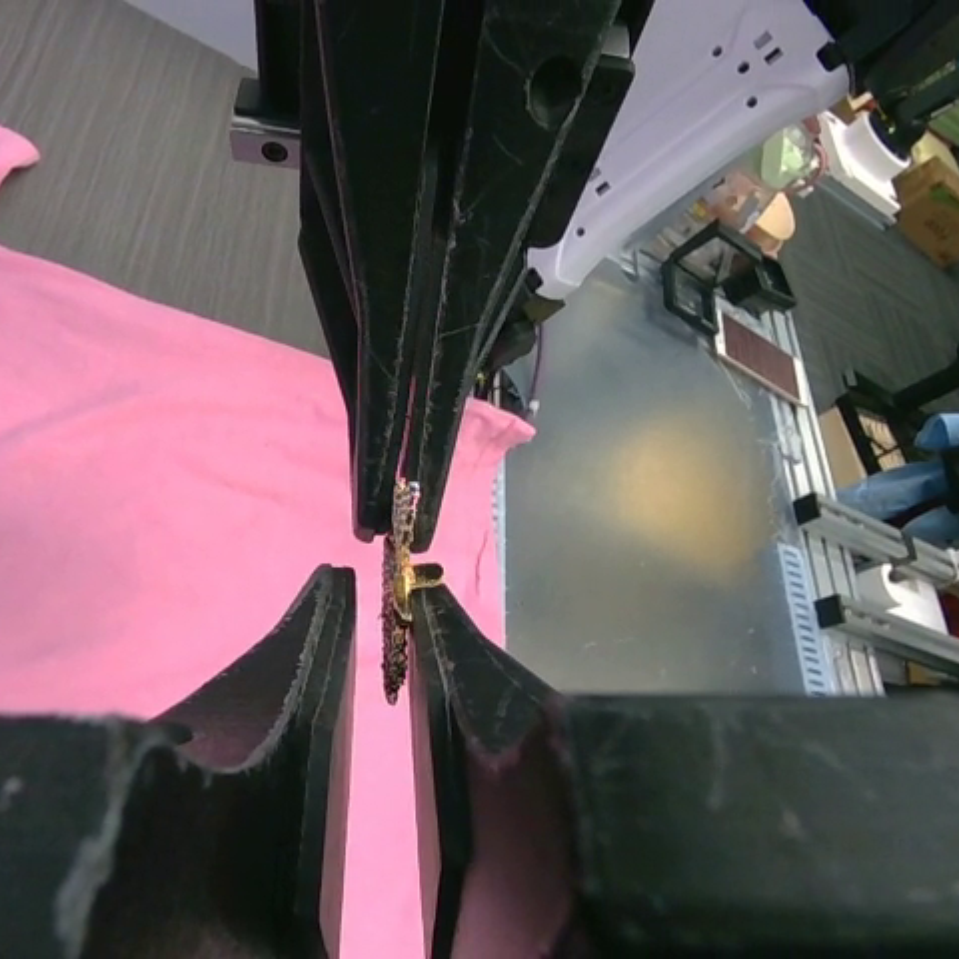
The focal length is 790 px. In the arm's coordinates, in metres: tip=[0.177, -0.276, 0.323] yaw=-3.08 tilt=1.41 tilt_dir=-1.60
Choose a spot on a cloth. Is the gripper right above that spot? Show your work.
Cloth: at (44, 490)
Going straight down, the gripper lands at: (88, 790)
Offset right in the picture ≈ -0.051 m
Offset up in the picture ≈ 0.152 m
Picture right, in the arm's axes = (cos(yaw), sin(yaw)) = (cos(-3.08), sin(-3.08)) = (-0.998, -0.062)
Picture up, in the arm's axes = (-sin(yaw), cos(yaw)) = (0.062, -0.998)
Move = offset right × picture right + offset up × picture up = -0.051 × (-0.998, -0.062) + 0.152 × (0.062, -0.998) = (0.060, -0.149) m
New position = tip + move = (0.177, -0.276) + (0.060, -0.149) = (0.237, -0.425) m
Distance to move = √(0.060² + (-0.149)²) = 0.161 m
Lined up (within 0.02 m)? 0.161 ≥ 0.02, so no
